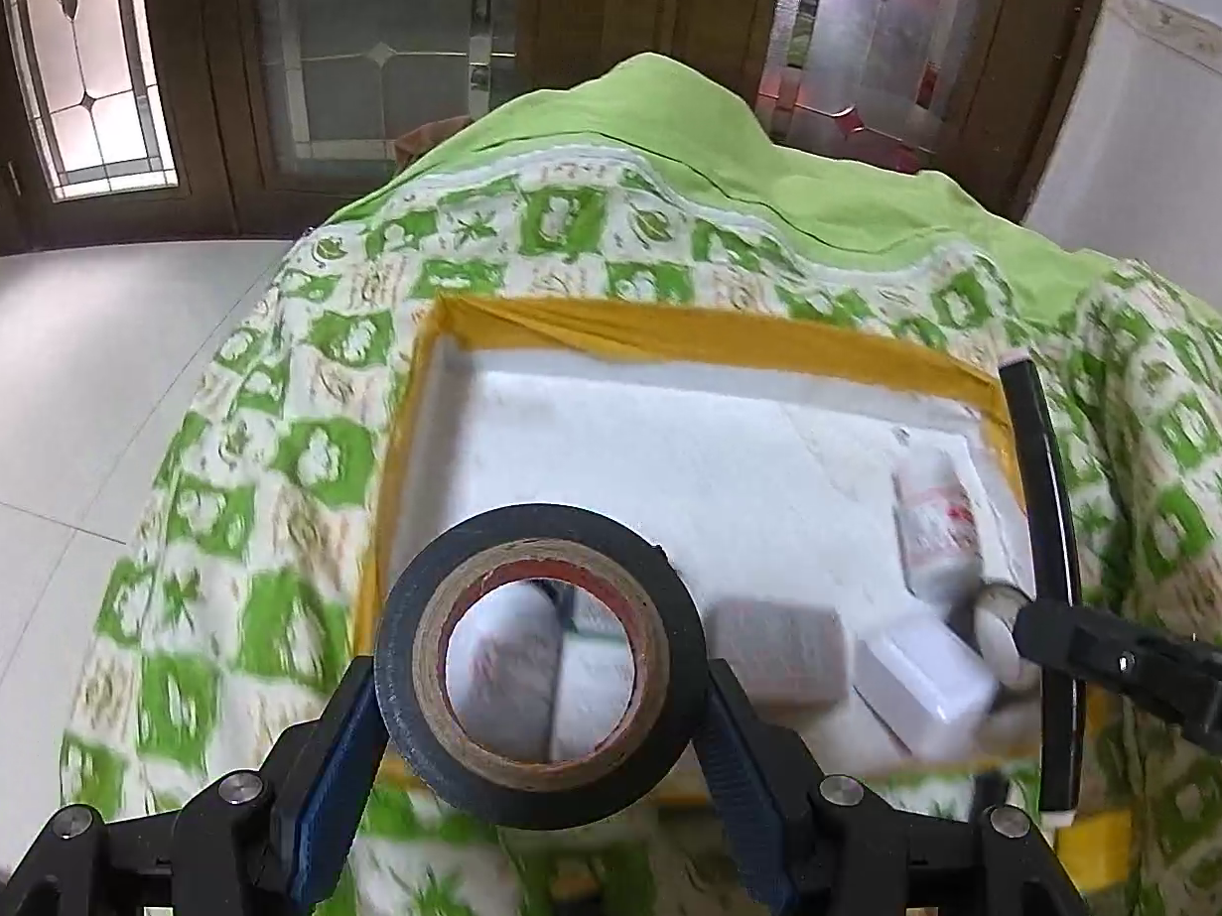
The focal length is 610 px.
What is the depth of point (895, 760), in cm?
18.5
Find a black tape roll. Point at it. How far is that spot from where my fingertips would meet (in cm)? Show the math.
Where the fingertips would meet: at (536, 665), depth ≈ 13.1 cm
Black tape roll: at (522, 542), depth ≈ 11.5 cm
Ahead = object depth - fingertip depth = 11.5 - 13.1 = -1.6 cm
Right of the fingertips ≈ -0.3 cm
Down from the fingertips ≈ -2.8 cm
Straight-line distance = √(ahead² + right² + down²) = √((-1.6)² + (-0.3)² + (-2.8)²) = 3.2 cm
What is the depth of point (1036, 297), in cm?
35.7
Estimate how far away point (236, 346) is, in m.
0.293
